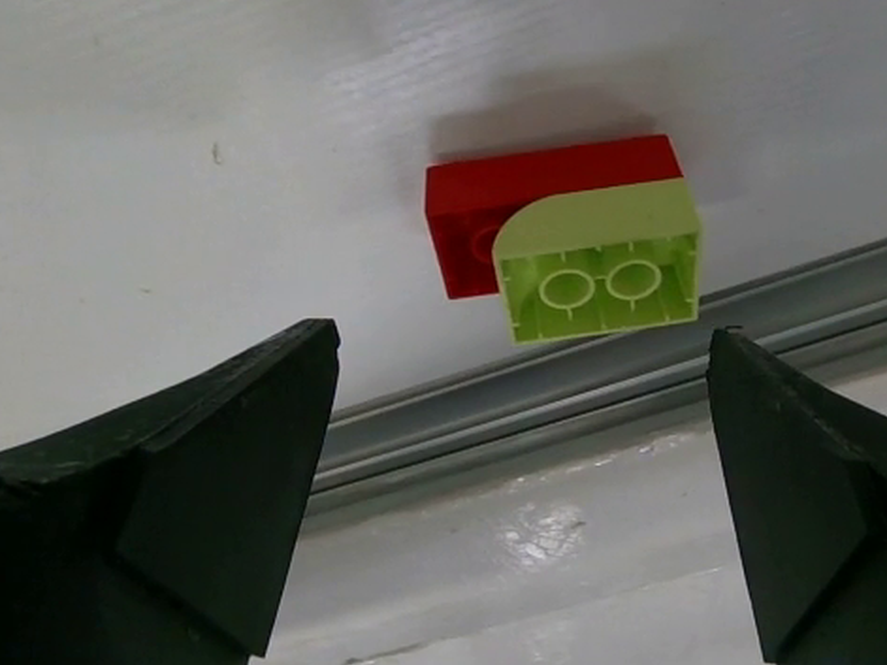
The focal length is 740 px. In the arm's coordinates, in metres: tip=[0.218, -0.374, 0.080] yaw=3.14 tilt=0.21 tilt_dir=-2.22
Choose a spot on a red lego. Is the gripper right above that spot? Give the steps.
Red lego: pixel (475, 194)
Spot straight below the gripper: (506, 245)
Gap right in the image: about -0.006 m
Gap up in the image: about 0.002 m
Image right, in the arm's axes = (cos(yaw), sin(yaw)) = (cos(3.14), sin(3.14)) = (-1.000, 0.002)
Image up, in the arm's axes = (-sin(yaw), cos(yaw)) = (-0.002, -1.000)
Move = gap right * image right + gap up * image up = -0.006 * (-1.000, 0.002) + 0.002 * (-0.002, -1.000) = (0.006, -0.002) m
Goal = tip + move = (0.218, -0.374) + (0.006, -0.002) = (0.224, -0.376) m
Distance to move = sqrt(0.006^2 + (-0.002)^2) = 0.006 m
Lined up (within 0.02 m)? 0.006 < 0.02, so yes
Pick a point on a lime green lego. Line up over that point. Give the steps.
Lime green lego: pixel (588, 260)
Spot straight below the gripper: (506, 245)
Gap right in the image: about 0.019 m
Gap up in the image: about -0.006 m
Image right, in the arm's axes = (cos(yaw), sin(yaw)) = (cos(3.14), sin(3.14)) = (-1.000, 0.002)
Image up, in the arm's axes = (-sin(yaw), cos(yaw)) = (-0.002, -1.000)
Move = gap right * image right + gap up * image up = 0.019 * (-1.000, 0.002) + (-0.006) * (-0.002, -1.000) = (-0.019, 0.006) m
Goal = tip + move = (0.218, -0.374) + (-0.019, 0.006) = (0.199, -0.368) m
Distance to move = sqrt((-0.019)^2 + 0.006^2) = 0.01992 m
Already lined up (within 0.02 m)? 0.01992 < 0.02, so yes
